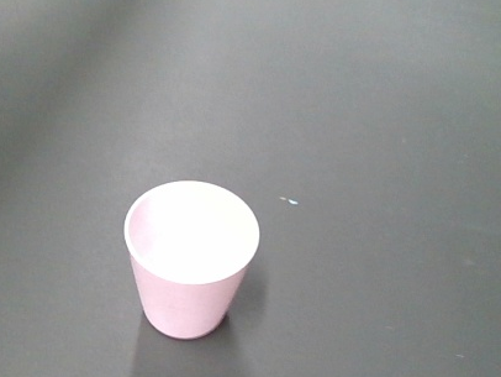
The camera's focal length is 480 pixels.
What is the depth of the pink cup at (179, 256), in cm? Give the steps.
Physical span ≈ 9.5 cm
Opposite edges: (148, 321), (214, 185)
Span in pixels = √((214 − 148)² + (321 − 185)²) = 151 px
Depth = focal length × physical span ÷ span in pixels = 480 × 9.5 ÷ 151 = 30.2 cm
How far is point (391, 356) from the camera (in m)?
0.324
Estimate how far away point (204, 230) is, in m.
0.308
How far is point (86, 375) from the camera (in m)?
0.290
